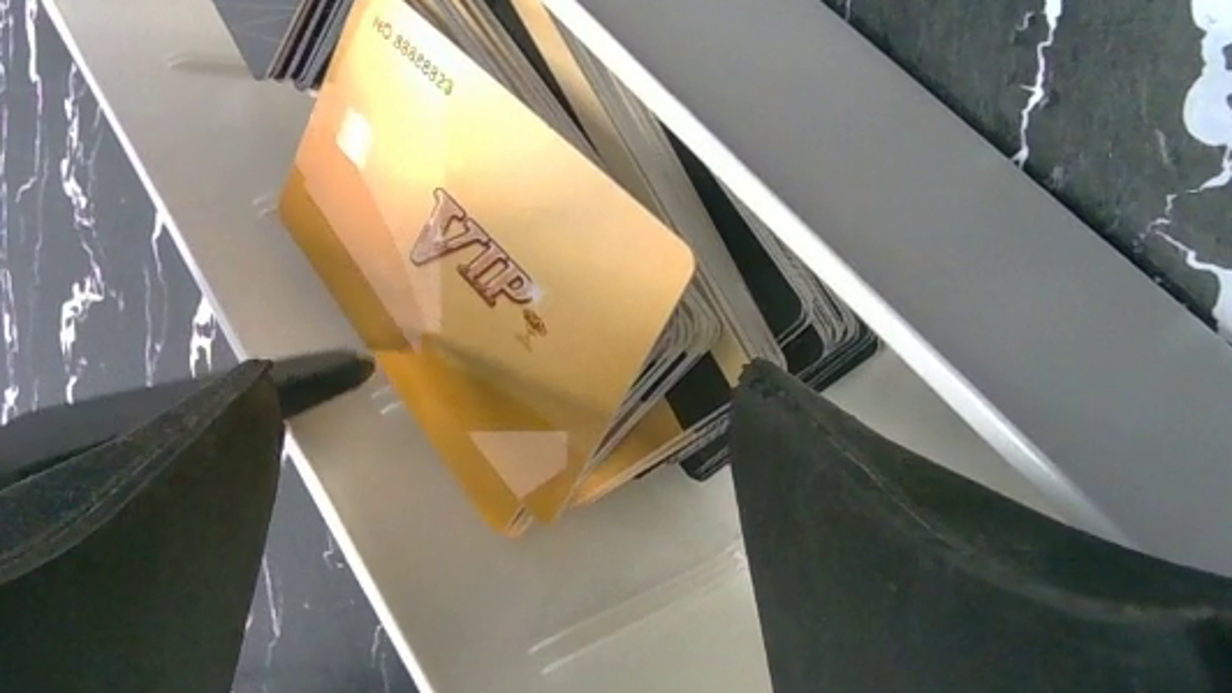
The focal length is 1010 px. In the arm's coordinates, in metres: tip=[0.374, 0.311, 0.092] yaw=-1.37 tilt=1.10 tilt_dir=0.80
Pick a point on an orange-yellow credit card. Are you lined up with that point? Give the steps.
Orange-yellow credit card: at (503, 272)
Spot straight below the gripper: (526, 362)
Offset right in the image ≈ -0.004 m
Offset up in the image ≈ 0.013 m
Image right, in the arm's axes = (cos(yaw), sin(yaw)) = (cos(-1.37), sin(-1.37)) = (0.199, -0.980)
Image up, in the arm's axes = (-sin(yaw), cos(yaw)) = (0.980, 0.199)
Move = offset right × image right + offset up × image up = -0.004 × (0.199, -0.980) + 0.013 × (0.980, 0.199) = (0.012, 0.007) m
Target = tip + move = (0.374, 0.311) + (0.012, 0.007) = (0.386, 0.318) m
Length of the move = √(0.012² + 0.007²) = 0.014 m
Lined up (within 0.02 m)? 0.014 < 0.02, so yes
